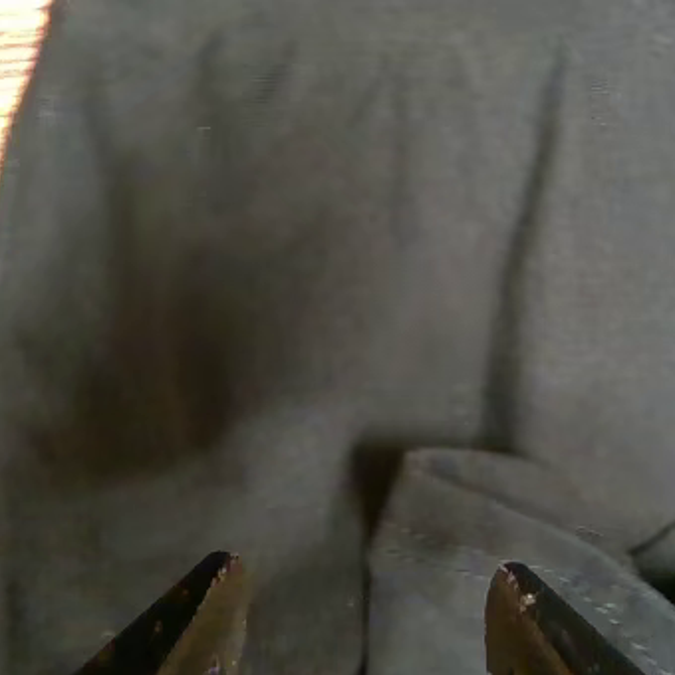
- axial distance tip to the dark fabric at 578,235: 76 mm
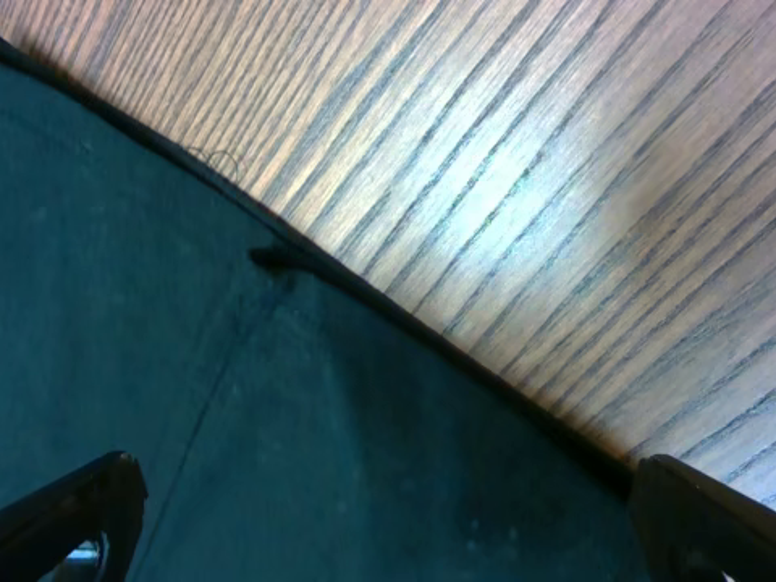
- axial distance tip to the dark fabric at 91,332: 103 mm
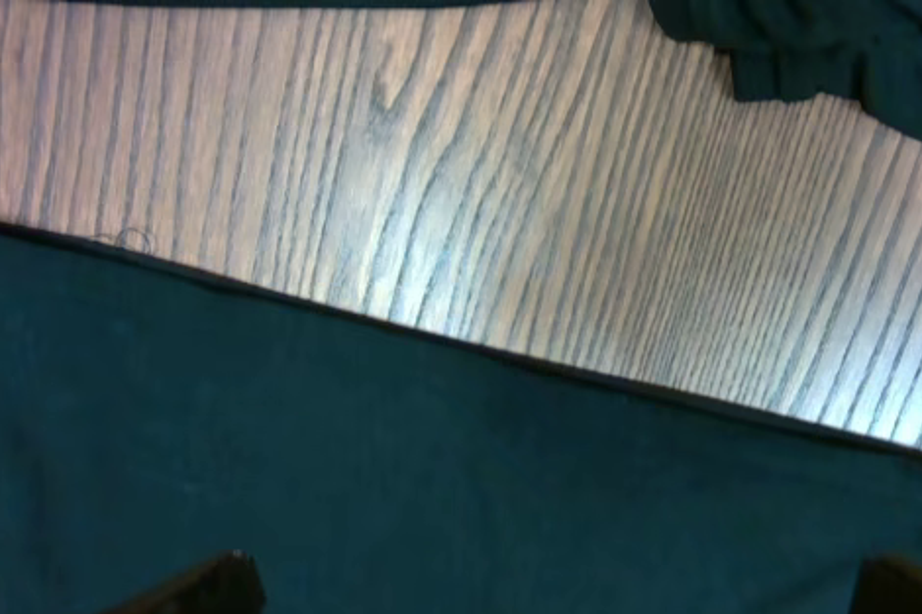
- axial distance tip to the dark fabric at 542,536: 121 mm
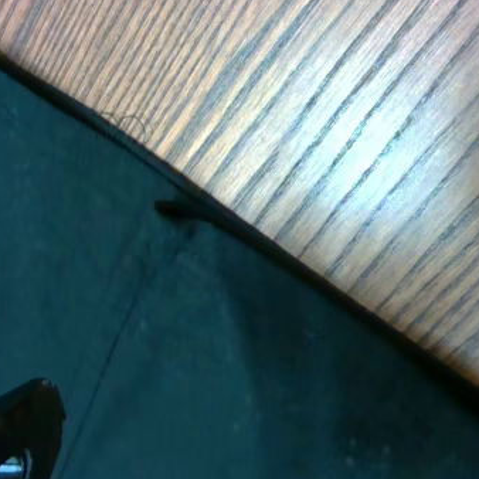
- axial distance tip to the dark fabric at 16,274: 103 mm
